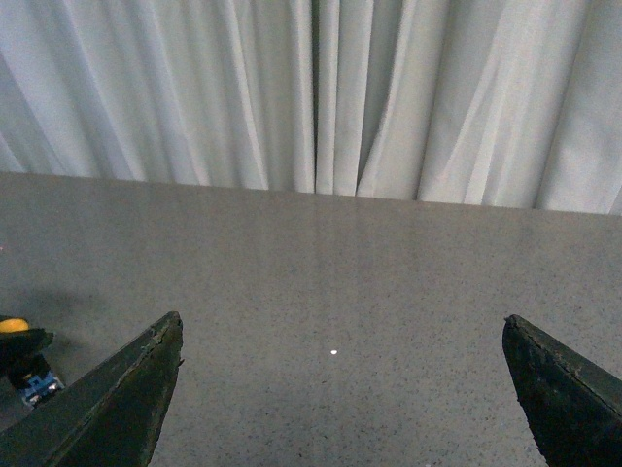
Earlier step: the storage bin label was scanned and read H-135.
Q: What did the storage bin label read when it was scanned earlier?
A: The storage bin label read H-135.
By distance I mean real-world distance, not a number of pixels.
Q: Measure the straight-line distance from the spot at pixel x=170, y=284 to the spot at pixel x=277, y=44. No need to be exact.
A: About 38 centimetres
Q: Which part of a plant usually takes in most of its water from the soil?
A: The roots usually take in most of a plant's water from the soil.
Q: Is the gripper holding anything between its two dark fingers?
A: No, there is nothing between the gripper's fingers.
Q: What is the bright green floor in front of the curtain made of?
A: The floor is grey, not bright green, and I can't be sure what it's made of.
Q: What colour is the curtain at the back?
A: White or pale grey
